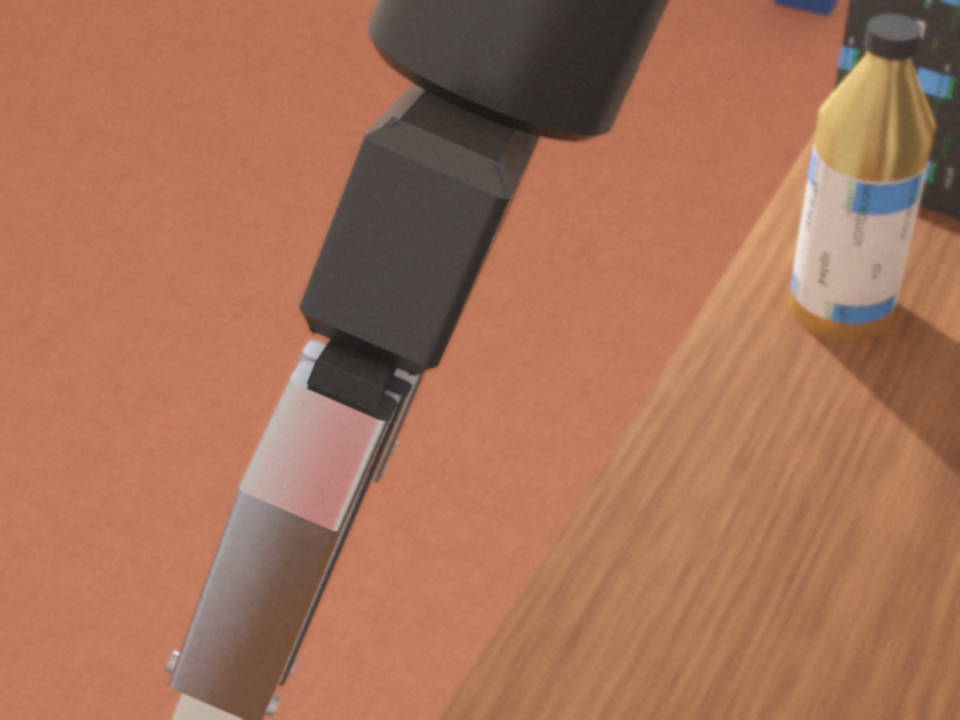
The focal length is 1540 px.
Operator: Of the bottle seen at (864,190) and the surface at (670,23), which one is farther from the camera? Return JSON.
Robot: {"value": "surface at (670,23)"}
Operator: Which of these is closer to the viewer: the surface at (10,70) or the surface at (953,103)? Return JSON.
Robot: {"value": "surface at (953,103)"}
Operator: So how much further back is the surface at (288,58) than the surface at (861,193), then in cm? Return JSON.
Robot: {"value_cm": 197}
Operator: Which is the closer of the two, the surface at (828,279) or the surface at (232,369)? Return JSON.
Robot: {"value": "surface at (828,279)"}
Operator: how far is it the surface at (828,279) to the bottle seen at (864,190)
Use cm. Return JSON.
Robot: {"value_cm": 7}
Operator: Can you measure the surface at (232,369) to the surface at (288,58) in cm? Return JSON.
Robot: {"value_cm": 88}
